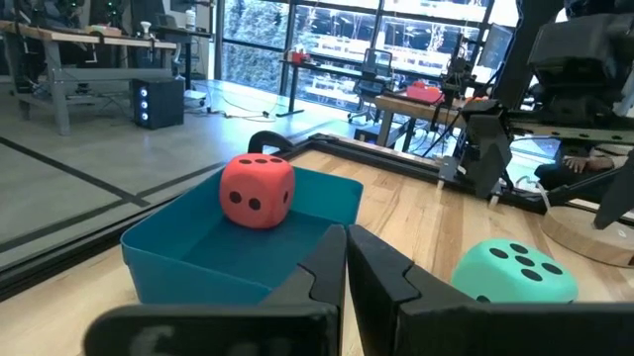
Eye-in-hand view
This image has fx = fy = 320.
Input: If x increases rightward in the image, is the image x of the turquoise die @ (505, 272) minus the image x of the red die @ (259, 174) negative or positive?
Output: positive
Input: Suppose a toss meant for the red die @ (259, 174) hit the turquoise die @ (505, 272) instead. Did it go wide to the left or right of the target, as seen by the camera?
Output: right
